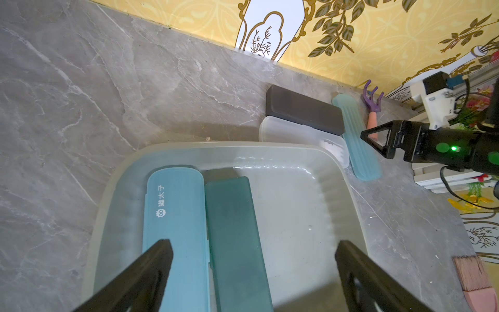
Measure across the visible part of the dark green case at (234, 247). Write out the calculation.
Real size ~ 7.1 cm
Edge pixels: (209, 251), (260, 243)
Size in the image = sqrt((260 - 209)**2 + (251 - 243)**2) = 52 px
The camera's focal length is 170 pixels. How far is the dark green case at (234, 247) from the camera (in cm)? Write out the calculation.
Depth = focal length * real size / size in the image = 170 * 7.1 / 52 = 23.2 cm
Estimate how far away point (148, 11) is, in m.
0.349
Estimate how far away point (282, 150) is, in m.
0.291
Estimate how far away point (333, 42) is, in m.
0.435
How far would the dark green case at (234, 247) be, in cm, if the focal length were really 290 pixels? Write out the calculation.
Depth = focal length * real size / size in the image = 290 * 7.1 / 52 = 39.6 cm
